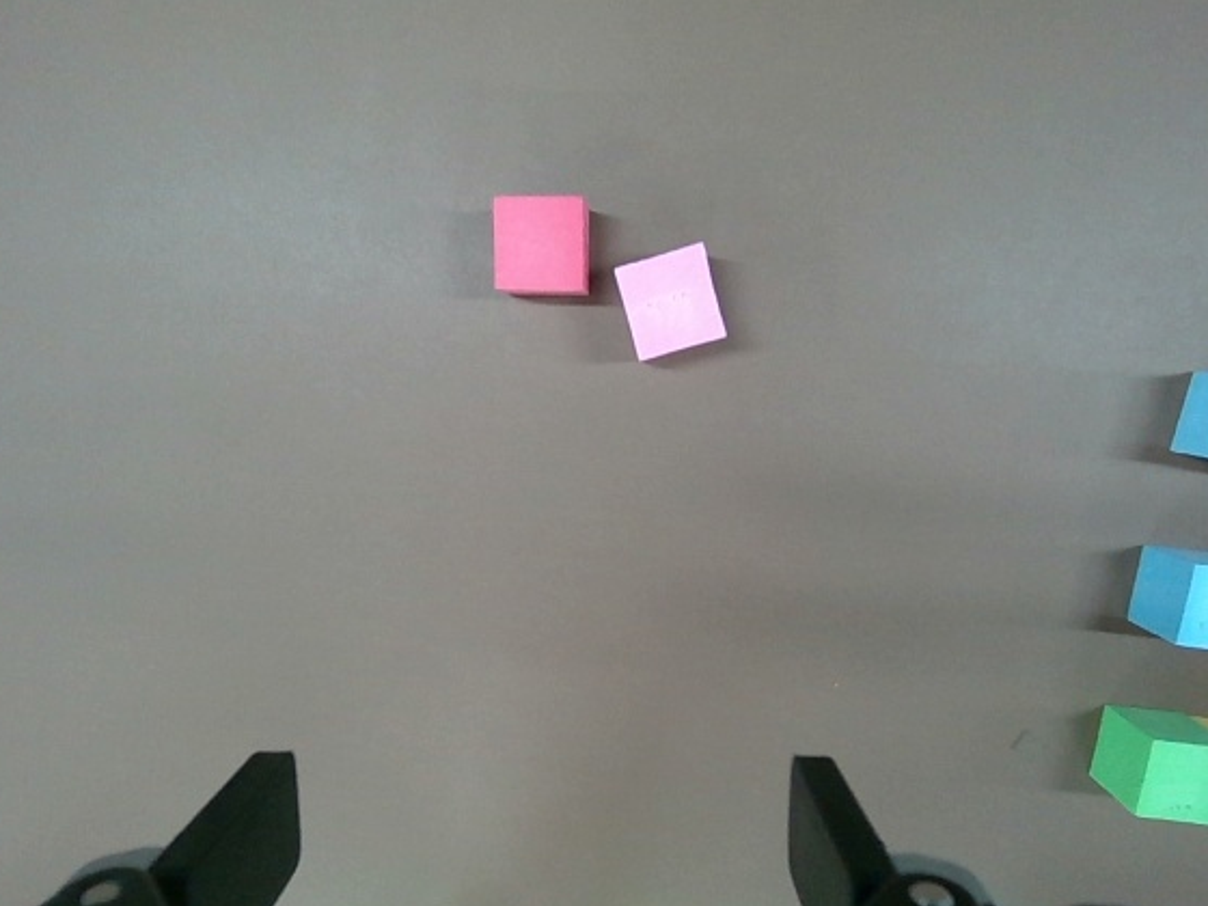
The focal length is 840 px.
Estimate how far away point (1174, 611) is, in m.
0.578
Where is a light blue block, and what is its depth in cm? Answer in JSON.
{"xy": [1200, 598], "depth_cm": 56.6}
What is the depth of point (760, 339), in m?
0.607
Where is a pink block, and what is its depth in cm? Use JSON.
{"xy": [538, 229], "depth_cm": 54.3}
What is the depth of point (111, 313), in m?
0.620
